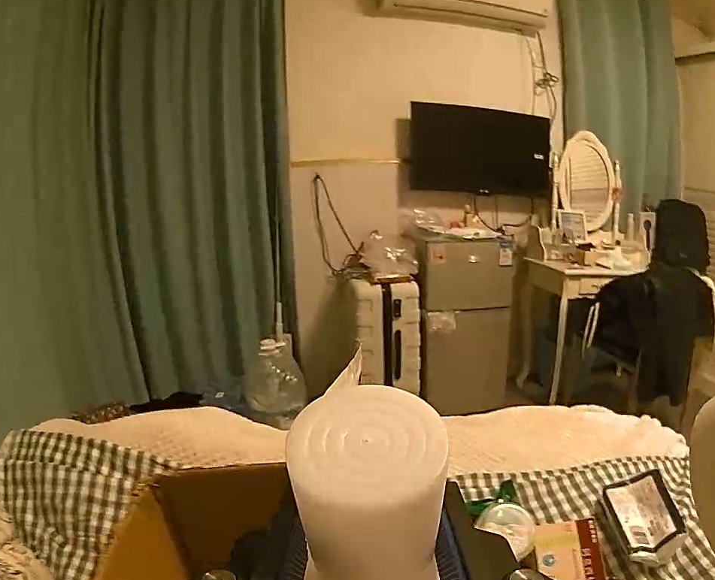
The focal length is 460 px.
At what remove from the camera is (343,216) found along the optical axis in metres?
2.17

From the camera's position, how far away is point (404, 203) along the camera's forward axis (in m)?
2.18

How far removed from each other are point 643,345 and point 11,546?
180.8 centimetres

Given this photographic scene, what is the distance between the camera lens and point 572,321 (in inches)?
75.68

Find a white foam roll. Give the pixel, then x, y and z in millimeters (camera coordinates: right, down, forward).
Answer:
(365,509), at (1, 40, 77)

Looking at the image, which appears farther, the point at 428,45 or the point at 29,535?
the point at 428,45

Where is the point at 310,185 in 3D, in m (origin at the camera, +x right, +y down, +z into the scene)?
(-0.219, -0.491, 2.129)

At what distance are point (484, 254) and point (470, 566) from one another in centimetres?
191.7

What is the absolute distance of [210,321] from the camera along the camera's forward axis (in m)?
2.21

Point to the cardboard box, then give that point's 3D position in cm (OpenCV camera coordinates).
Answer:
[175,524], at (-18.1, 22.0, 38.3)

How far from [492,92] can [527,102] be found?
0.652ft

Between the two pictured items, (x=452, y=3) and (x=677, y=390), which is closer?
(x=677, y=390)

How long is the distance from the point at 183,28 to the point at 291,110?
0.72m

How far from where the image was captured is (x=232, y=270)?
2.17m

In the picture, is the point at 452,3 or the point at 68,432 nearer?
the point at 68,432

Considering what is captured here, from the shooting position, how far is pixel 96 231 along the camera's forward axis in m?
1.93

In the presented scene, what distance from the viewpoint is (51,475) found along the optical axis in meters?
0.46

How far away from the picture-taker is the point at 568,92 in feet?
7.06

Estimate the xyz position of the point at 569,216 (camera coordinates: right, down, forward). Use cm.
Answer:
(106.1, -40.8, 216.6)
